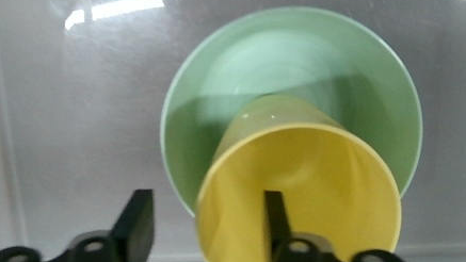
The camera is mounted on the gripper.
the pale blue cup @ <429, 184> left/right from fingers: pale blue cup not found
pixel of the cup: <315, 186>
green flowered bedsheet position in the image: not in the image
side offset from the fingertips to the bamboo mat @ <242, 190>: not visible
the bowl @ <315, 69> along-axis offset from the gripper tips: 0.072m
